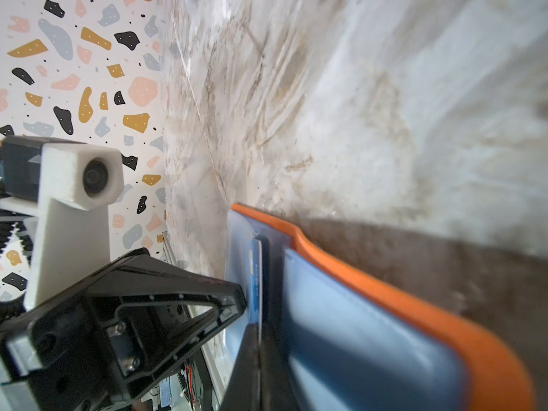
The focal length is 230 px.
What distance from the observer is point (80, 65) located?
426mm

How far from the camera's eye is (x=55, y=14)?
0.393 meters

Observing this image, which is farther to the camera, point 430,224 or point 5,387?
point 5,387

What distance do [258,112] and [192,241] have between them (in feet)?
0.696

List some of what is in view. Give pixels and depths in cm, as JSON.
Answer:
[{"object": "blue VIP credit card", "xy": [256, 277], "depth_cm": 10.8}]

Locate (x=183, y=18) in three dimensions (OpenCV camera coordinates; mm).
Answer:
(-102, -197, 251)

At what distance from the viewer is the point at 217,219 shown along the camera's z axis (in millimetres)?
195

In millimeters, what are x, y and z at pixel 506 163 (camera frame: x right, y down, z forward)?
(44, -7, 46)

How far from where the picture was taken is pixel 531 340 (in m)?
0.045

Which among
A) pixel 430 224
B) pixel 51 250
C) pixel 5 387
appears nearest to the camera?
pixel 430 224

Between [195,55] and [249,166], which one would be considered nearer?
[249,166]

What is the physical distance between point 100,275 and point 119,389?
59 millimetres

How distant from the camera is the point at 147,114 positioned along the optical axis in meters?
0.501

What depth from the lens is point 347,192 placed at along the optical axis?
0.255ft

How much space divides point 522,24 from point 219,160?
6.42 inches

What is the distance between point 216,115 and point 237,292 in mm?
126

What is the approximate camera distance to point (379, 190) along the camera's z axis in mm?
68

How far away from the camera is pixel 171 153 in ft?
1.232
